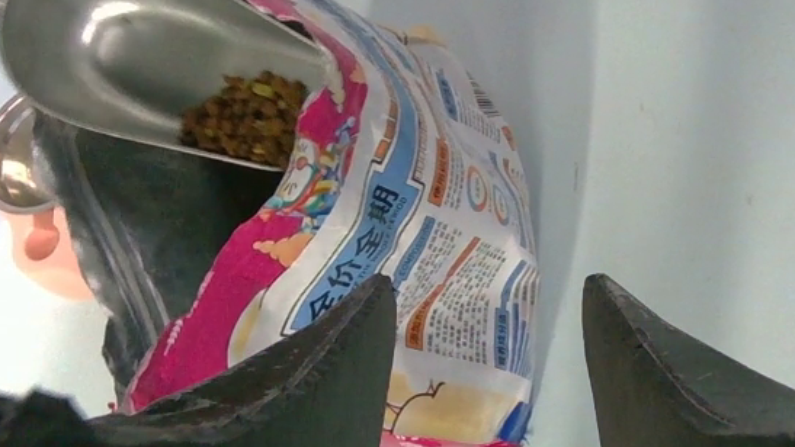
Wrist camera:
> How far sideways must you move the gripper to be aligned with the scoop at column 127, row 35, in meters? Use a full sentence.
The horizontal offset in the image from the tool tip to the scoop at column 127, row 35 is 0.162 meters to the left.
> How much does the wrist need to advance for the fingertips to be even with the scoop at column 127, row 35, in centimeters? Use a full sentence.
Measured along the approach axis, the fingertips are short of the scoop at column 127, row 35 by 15.7 centimeters.
